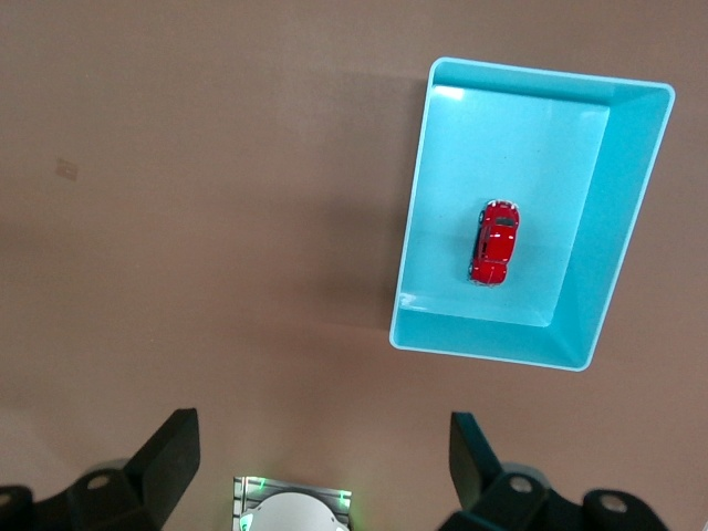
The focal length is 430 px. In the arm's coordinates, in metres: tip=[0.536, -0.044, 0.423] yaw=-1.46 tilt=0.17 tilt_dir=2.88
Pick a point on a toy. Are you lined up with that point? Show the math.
Toy: pixel (495, 242)
Spot straight below the gripper: (364, 227)
Gap right in the picture ≈ 0.162 m
Gap up in the picture ≈ -0.012 m
Picture right, in the arm's axes = (cos(yaw), sin(yaw)) = (cos(-1.46), sin(-1.46)) = (0.111, -0.994)
Picture up, in the arm's axes = (-sin(yaw), cos(yaw)) = (0.994, 0.111)
Move = gap right × picture right + gap up × picture up = 0.162 × (0.111, -0.994) + (-0.012) × (0.994, 0.111) = (0.006, -0.162) m
New position = tip + move = (0.536, -0.044) + (0.006, -0.162) = (0.542, -0.206) m
Length of the move = √(0.006² + (-0.162)²) = 0.162 m
Lined up (within 0.02 m)? 0.162 ≥ 0.02, so no
